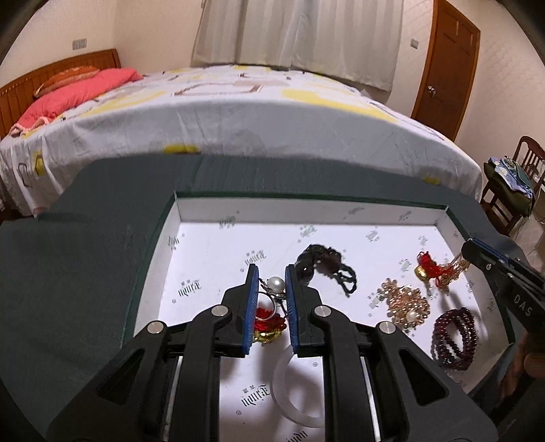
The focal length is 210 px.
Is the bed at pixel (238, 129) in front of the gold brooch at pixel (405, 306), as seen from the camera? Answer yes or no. No.
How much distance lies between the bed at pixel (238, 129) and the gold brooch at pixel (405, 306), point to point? Approximately 35.9 centimetres.
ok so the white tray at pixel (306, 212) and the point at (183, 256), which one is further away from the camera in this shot The white tray at pixel (306, 212).
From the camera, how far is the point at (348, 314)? Approximately 14.1 centimetres.
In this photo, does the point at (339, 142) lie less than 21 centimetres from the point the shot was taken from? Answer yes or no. No.
